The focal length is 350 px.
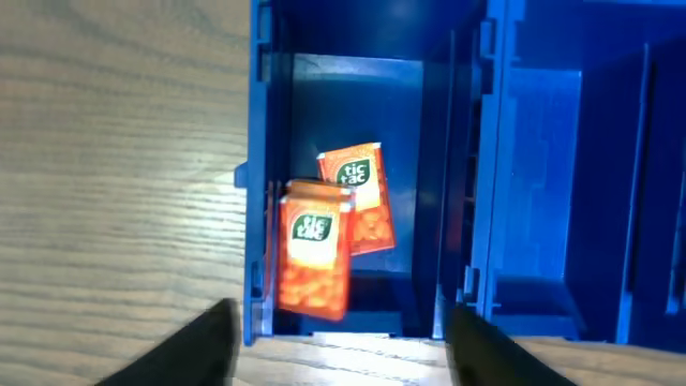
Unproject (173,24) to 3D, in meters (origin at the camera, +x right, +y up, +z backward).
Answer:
(-0.093, 0.098, -0.198)

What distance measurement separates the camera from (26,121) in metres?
0.20

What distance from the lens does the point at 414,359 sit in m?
0.23

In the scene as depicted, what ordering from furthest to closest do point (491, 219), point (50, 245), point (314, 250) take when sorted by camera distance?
1. point (50, 245)
2. point (314, 250)
3. point (491, 219)

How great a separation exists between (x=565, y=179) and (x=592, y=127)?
0.03 metres

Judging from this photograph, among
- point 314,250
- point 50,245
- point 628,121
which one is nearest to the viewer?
point 314,250

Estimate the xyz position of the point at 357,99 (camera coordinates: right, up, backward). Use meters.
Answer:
(0.013, 0.056, -0.207)

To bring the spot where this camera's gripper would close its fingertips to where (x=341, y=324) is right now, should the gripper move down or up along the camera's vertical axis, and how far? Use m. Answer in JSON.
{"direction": "down", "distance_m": 0.030}

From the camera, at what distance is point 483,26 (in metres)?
0.13

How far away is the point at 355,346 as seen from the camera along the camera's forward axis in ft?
0.73

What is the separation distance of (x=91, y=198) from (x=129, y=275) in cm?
5.0

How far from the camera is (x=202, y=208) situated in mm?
207

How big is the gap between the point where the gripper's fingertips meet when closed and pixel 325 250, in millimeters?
60

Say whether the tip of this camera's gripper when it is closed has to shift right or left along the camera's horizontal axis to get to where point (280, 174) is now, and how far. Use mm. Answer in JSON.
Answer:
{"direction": "left", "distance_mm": 27}

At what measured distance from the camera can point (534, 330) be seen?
197 mm

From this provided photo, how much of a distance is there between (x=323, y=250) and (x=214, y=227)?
0.280ft

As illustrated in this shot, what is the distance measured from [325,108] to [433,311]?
4.96 inches

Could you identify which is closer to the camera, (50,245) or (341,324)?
(341,324)

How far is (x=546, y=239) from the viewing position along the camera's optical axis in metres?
0.22

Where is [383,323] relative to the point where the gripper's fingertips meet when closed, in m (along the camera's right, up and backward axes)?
(0.025, -0.031, -0.083)

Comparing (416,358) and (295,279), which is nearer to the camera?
(295,279)

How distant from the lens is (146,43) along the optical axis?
0.649 feet

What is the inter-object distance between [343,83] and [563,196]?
0.15 metres

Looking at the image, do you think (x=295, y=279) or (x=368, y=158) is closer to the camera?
(x=295, y=279)

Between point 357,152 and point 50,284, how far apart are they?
0.640ft

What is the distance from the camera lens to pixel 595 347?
0.771ft

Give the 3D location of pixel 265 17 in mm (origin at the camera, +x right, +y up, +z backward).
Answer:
(-26, 65, -127)
